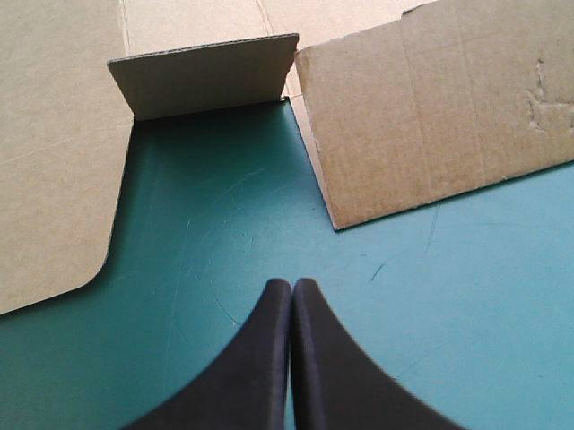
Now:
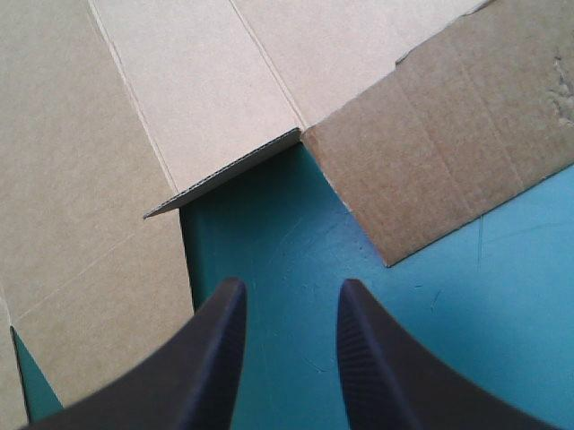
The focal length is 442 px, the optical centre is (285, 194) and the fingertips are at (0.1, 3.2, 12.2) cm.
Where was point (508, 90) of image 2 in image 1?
[492, 76]
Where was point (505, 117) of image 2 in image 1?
[484, 102]
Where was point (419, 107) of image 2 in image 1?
[412, 63]
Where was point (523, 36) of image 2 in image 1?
[516, 29]
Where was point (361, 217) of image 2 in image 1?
[328, 161]
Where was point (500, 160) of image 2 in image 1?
[470, 145]
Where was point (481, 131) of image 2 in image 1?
[460, 108]
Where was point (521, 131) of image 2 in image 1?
[495, 121]
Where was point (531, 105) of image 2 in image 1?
[509, 98]
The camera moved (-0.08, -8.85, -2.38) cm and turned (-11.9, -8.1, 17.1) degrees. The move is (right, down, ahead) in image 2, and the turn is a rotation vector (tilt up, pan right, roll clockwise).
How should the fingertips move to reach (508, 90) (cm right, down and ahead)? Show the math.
Match in image 1: (492, 76)
Lens distortion: small
Corrected for the turn = (492, 76) rotated by (11.9, 8.1, -17.1) degrees = (531, -122)
Disparity in y = -122 - 90 = -212 px
Pixels from centre = -122 - 194 = -316 px
Depth = (focal length * move down - pixels from centre * move ahead) / disparity = (442 * (-8.85) - (-316) * (-2.38)) / (-212) = (-3911.7 - 752.08) / (-212) = -4663.78 / (-212) = 22.0 cm
Right of the camera ~ 10.9 cm
Down from the camera ~ -5.1 cm
From the fingertips = (right, down, depth) - fingertips = (10.9, -5.1, 22.0) - (0.1, 3.2, 12.2) = (10.8, -8.3, 9.8) cm
Between the fingers? no
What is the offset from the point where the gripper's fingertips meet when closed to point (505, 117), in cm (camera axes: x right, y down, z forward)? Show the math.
Match in image 1: (484, 102)
Lens distortion: small
Corrected for the turn = (484, 102) rotated by (11.9, 8.1, -17.1) degrees = (528, -86)
Disparity in y = -86 - 117 = -203 px
Pixels from centre = -86 - 194 = -280 px
Depth = (focal length * move down - pixels from centre * move ahead) / disparity = (442 * (-8.85) - (-280) * (-2.38)) / (-203) = (-3911.7 - 666.4) / (-203) = -4578.1 / (-203) = 22.6 cm
Right of the camera ~ 11.1 cm
Down from the camera ~ -3.9 cm
From the fingertips = (right, down, depth) - fingertips = (11.1, -3.9, 22.6) - (0.1, 3.2, 12.2) = (11.0, -7.1, 10.4) cm
Between the fingers? no
